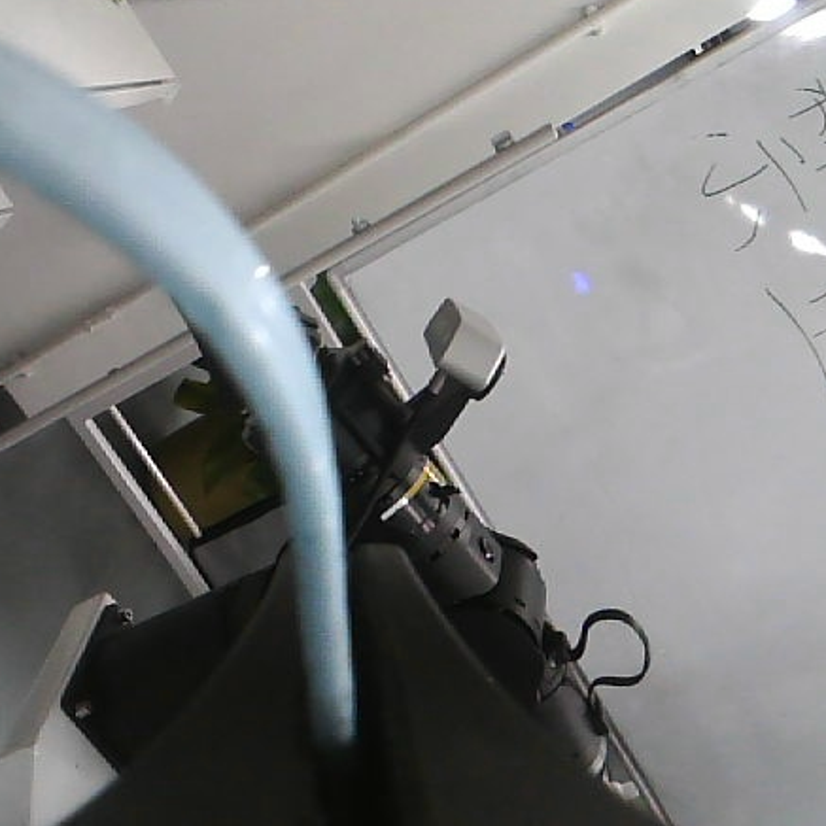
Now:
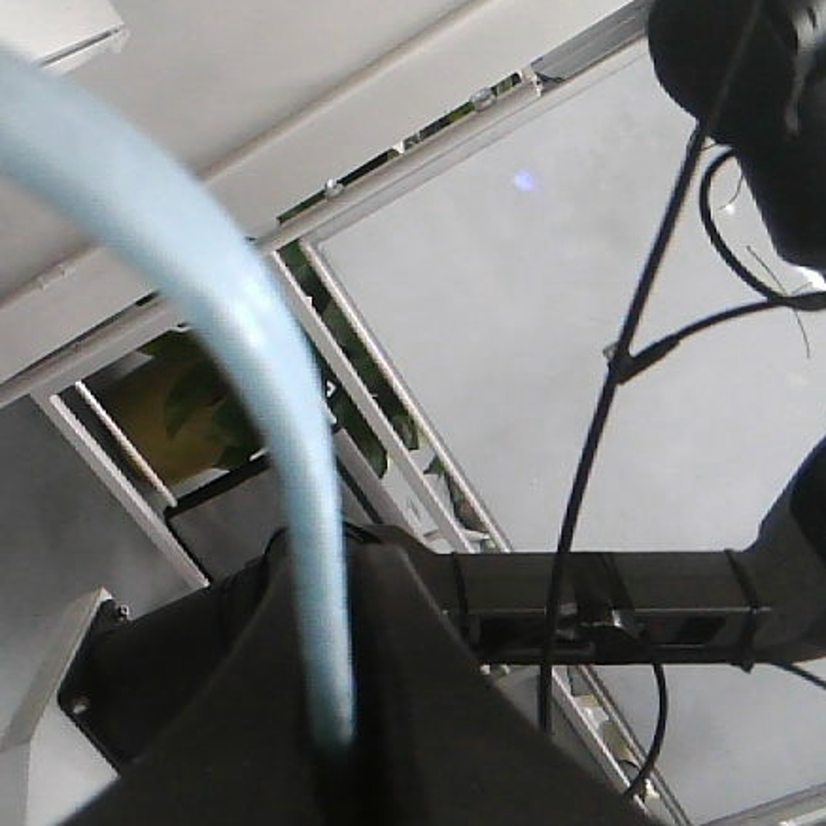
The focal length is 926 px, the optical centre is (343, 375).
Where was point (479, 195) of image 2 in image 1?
[499, 232]
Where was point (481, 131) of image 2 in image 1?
[500, 171]
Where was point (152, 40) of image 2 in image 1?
[203, 97]
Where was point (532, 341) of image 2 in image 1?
[551, 377]
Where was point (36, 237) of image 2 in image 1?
[87, 281]
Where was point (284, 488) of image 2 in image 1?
moved
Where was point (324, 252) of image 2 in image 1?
[350, 285]
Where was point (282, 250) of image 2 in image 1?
[310, 282]
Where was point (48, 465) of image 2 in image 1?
[85, 512]
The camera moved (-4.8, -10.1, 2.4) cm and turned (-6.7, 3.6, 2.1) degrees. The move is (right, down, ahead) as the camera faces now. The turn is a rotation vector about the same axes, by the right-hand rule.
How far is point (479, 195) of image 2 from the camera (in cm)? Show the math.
Same point in image 1: (499, 232)
Lens distortion: small
Without the rotation = (499, 232) rotated by (6.7, -3.6, -2.1) degrees = (435, 116)
Parallax in y = 116 − 195 = -79 px
Pixels from centre = 116 − 375 = -259 px
Depth = (focal length × move down − pixels from centre × move ahead) ÷ parallax = (926 × (-10.1) − (-259) × 2.4) ÷ (-79) = (-9352.6 − (-621.6)) ÷ (-79) = -8731 ÷ (-79) = 110.5 cm
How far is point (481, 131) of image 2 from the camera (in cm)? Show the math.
Same point in image 1: (500, 171)
Lens distortion: small
Without the rotation = (500, 171) rotated by (6.7, -3.6, -2.1) degrees = (435, 51)
Parallax in y = 51 − 131 = -80 px
Pixels from centre = 51 − 375 = -324 px
Depth = (focal length × move down − pixels from centre × move ahead) ÷ parallax = (926 × (-10.1) − (-324) × 2.4) ÷ (-80) = (-9352.6 − (-777.6)) ÷ (-80) = -8575 ÷ (-80) = 107.2 cm
